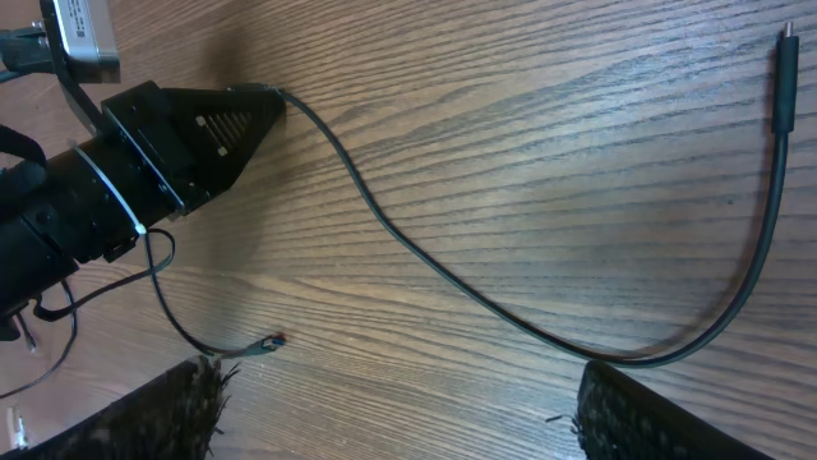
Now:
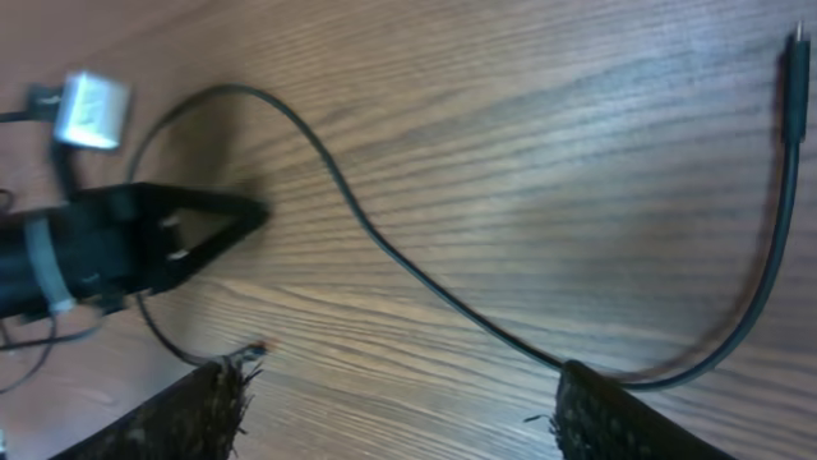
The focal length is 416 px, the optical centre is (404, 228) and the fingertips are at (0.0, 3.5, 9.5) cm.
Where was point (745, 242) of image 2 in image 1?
[740, 227]
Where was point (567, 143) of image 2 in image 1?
[572, 136]
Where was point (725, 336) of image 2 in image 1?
[718, 315]
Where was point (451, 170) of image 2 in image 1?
[462, 164]
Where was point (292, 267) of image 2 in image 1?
[309, 260]
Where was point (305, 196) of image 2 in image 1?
[321, 191]
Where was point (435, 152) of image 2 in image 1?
[447, 147]
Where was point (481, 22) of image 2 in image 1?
[489, 22]
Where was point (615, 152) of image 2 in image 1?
[618, 144]
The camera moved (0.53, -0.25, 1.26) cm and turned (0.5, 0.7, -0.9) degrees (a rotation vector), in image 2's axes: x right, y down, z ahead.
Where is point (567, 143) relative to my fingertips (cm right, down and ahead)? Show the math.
Match in image 1: (572, 136)
Lens distortion: small
With the camera's turn undone = (572, 136) rotated by (-0.5, -0.7, 0.9) degrees = (567, 143)
Parallax in x = 567 - 567 = 0 px, too small to triangulate
Depth by eye ≈ 19.4 cm
Right of the camera = (x - centre x) * depth / focal length = (567 - 404) * 19.4 / 416 = 7.6 cm
Down from the camera = (y - centre y) * depth / focal length = (143 - 228) * 19.4 / 416 = -4.0 cm
From the fingertips = (right, down, depth) - fingertips = (7.6, -4.0, 19.4) - (0.0, 3.5, 9.5) = (7.6, -7.5, 9.9) cm
Between the fingers? no
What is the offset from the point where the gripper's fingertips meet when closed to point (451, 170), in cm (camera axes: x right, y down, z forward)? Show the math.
Match in image 1: (462, 164)
Lens distortion: small
With the camera's turn undone = (462, 164) rotated by (-0.5, -0.7, 0.9) degrees = (458, 169)
Parallax in x = 458 - 451 = 7 px, too small to triangulate
Depth by eye ≈ 22.6 cm
Right of the camera = (x - centre x) * depth / focal length = (451 - 404) * 22.6 / 416 = 2.6 cm
Down from the camera = (y - centre y) * depth / focal length = (170 - 228) * 22.6 / 416 = -3.2 cm
From the fingertips = (right, down, depth) - fingertips = (2.6, -3.2, 22.6) - (0.0, 3.5, 9.5) = (2.6, -6.7, 13.1) cm
Between the fingers? no
